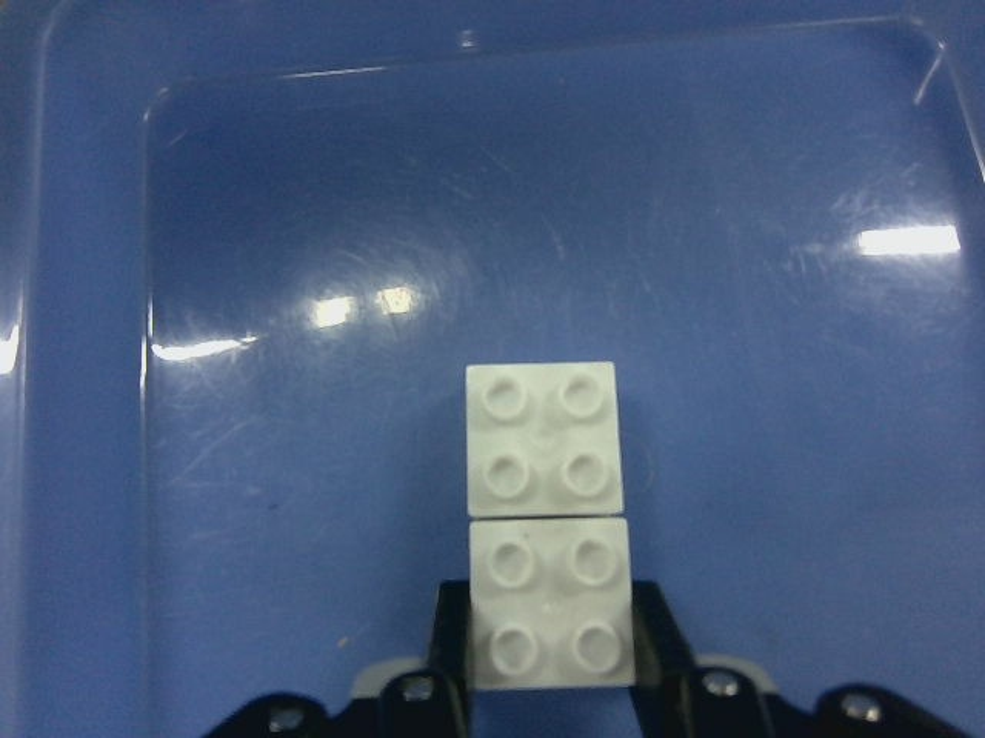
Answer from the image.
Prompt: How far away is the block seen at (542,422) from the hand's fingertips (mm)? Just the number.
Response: 50

